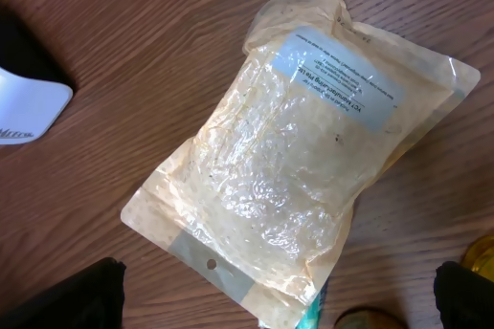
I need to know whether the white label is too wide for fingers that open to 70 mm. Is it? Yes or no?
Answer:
No.
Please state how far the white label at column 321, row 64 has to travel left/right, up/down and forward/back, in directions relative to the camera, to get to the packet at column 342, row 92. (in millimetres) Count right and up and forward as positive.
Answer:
[13, -15, 4]
